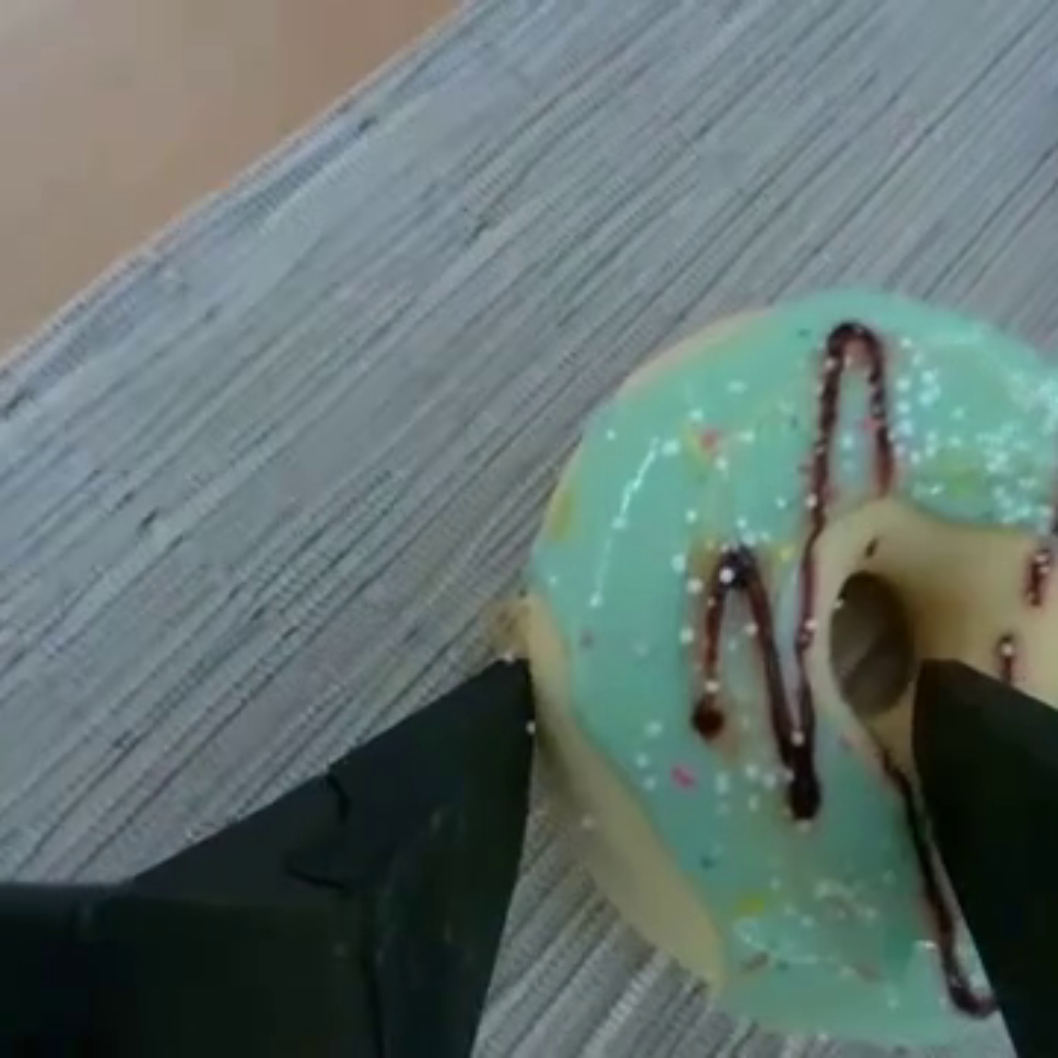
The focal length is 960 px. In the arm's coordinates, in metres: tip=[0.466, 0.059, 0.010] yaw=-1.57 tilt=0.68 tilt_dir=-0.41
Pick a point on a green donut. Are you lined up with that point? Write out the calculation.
Green donut: at (871, 630)
Going straight down, the gripper lands at: (702, 705)
Error right in the picture ≈ 0.020 m
Error up in the picture ≈ 0.008 m
Picture right, in the arm's axes = (cos(yaw), sin(yaw)) = (cos(-1.57), sin(-1.57)) = (0.001, -1.000)
Picture up, in the arm's axes = (-sin(yaw), cos(yaw)) = (1.000, 0.001)
Move = error right × picture right + error up × picture up = 0.020 × (0.001, -1.000) + 0.008 × (1.000, 0.001) = (0.008, -0.020) m
Target = tip + move = (0.466, 0.059) + (0.008, -0.020) = (0.474, 0.039) m
Length of the move = √(0.008² + (-0.020)²) = 0.022 m
Lined up (within 0.02 m)? 0.022 ≥ 0.02, so no
